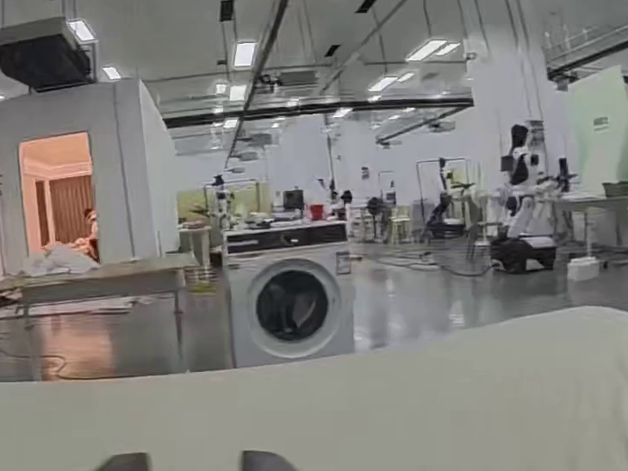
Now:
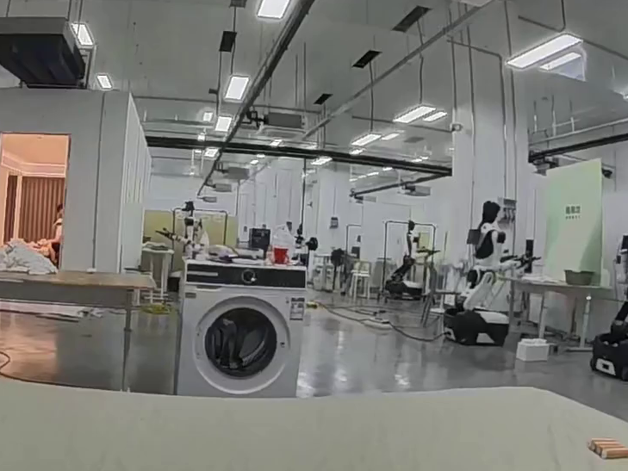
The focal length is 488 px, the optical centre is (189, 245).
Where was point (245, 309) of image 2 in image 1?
[290, 272]
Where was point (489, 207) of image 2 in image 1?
[517, 131]
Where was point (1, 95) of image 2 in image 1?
[12, 105]
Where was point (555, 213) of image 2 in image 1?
[583, 128]
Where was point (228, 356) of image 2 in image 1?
[281, 322]
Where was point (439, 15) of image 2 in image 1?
out of view
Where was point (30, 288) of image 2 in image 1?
[75, 288]
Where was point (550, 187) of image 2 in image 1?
[574, 102]
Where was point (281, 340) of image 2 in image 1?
[331, 297]
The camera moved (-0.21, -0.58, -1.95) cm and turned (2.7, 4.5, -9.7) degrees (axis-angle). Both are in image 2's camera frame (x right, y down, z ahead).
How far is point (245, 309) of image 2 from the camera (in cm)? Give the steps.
Same point in image 1: (290, 272)
Lens distortion: small
Corrected for the turn = (290, 272) rotated by (-2.7, -4.5, 9.7) degrees = (243, 308)
Shift in x = 243 - 245 = -2 px, too small to triangulate
Estimated depth ≈ 233.0 cm
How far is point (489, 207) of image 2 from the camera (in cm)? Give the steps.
Same point in image 1: (517, 131)
Lens distortion: too large to triangulate
Estimated depth ≈ 474.0 cm
